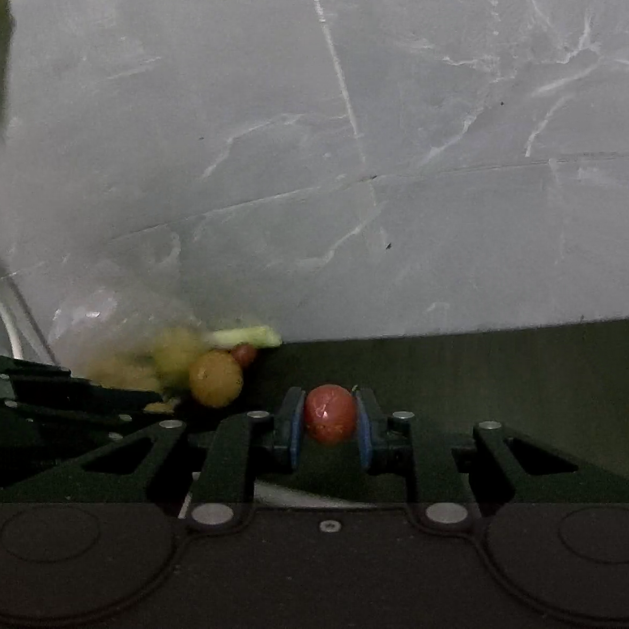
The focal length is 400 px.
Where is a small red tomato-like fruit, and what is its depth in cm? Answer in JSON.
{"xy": [330, 412], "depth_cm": 13.0}
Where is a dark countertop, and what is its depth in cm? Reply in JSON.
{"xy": [566, 389], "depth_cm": 25.0}
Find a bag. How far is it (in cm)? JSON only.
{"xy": [112, 331], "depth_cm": 35.5}
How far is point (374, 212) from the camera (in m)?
0.288
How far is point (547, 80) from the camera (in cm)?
19.9
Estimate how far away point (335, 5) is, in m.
0.200
